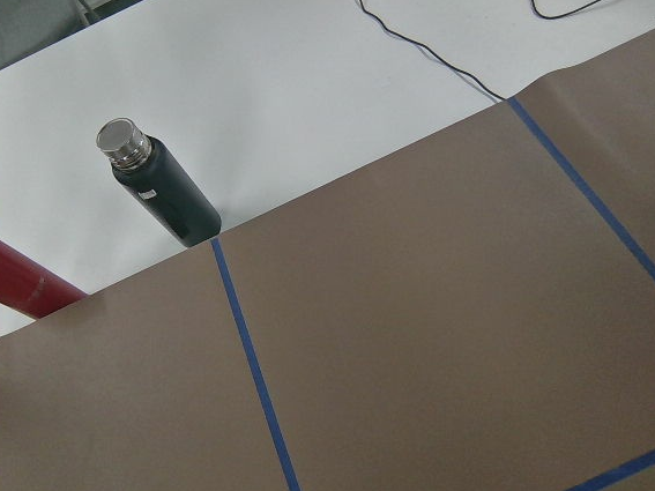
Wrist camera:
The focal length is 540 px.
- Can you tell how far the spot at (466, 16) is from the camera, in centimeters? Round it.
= 87
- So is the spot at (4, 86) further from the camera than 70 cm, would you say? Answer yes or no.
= yes
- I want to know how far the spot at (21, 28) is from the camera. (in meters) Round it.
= 1.68
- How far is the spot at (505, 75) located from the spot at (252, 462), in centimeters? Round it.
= 64
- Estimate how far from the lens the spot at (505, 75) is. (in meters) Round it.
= 0.80
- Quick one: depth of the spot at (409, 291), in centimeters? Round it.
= 58
